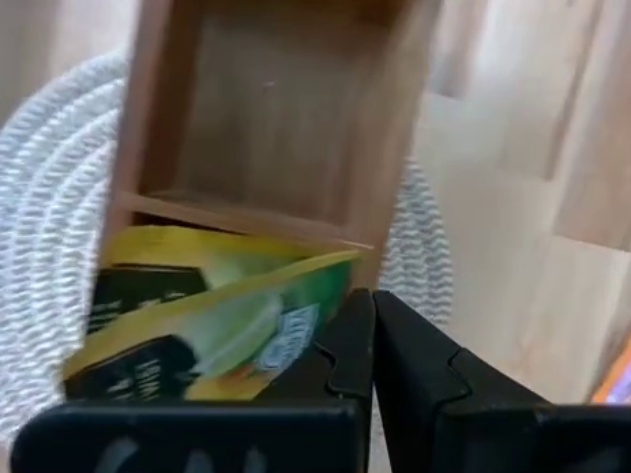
Q1. Of the two, the point at 345,453 and the point at 195,378, which one is farther back?
Options: the point at 195,378 | the point at 345,453
A1. the point at 195,378

Q2. For this image, determine the depth of the point at 325,79.
Options: 67.8 cm | 16.3 cm | 33.2 cm
A2. 16.3 cm

Q3. Need to know if the point at 258,408 is further from the camera than the point at 564,162.
Options: Yes | No
A3. No

Q4. Any idea how far the point at 47,154 is from the point at 564,162?
Options: 83.8 cm | 10.2 cm | 20.5 cm | 41.5 cm
A4. 20.5 cm

Q5. Of the point at 47,154 and the point at 361,278, which lies nearer to the camera?
Options: the point at 47,154 | the point at 361,278
A5. the point at 361,278

